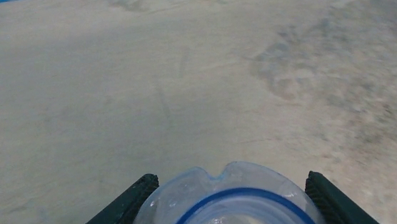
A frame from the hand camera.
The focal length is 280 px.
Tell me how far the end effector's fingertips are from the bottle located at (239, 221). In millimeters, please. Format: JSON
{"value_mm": 12}
